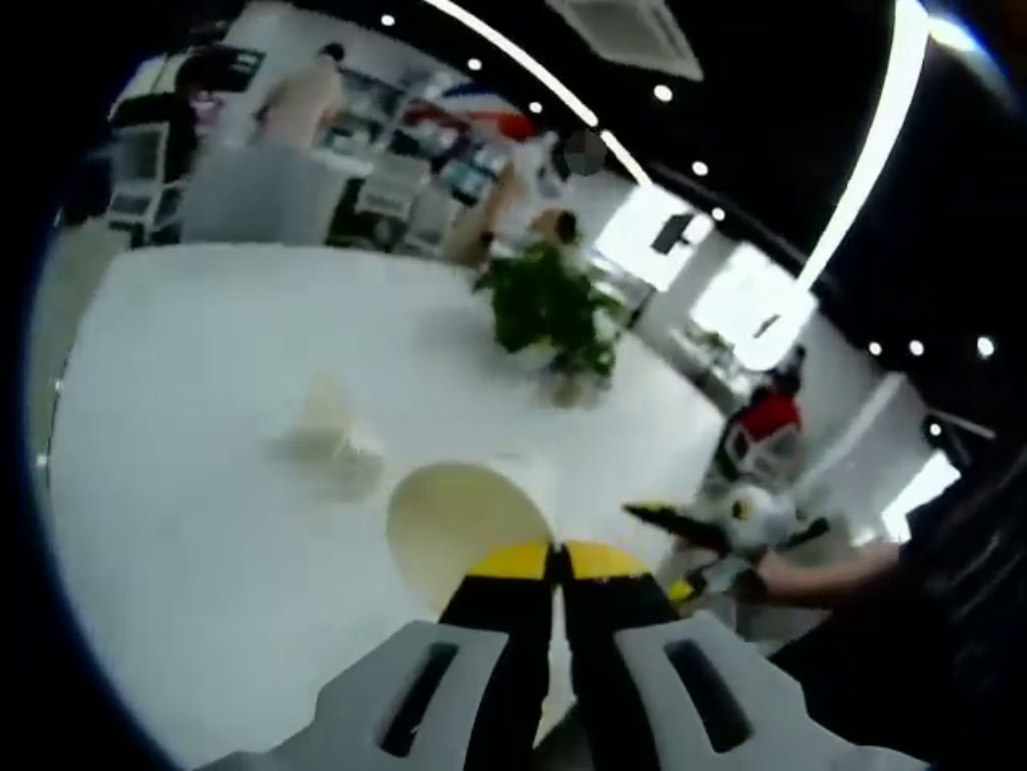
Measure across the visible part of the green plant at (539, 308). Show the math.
Real span ≈ 25.5 cm
Opposite edges: (492, 307), (600, 310)
Span in the image = sqrt((600 - 492)^2 + (310 - 307)^2) = 108 px
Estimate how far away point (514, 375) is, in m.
0.855
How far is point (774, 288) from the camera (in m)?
4.365
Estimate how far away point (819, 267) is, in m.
3.209
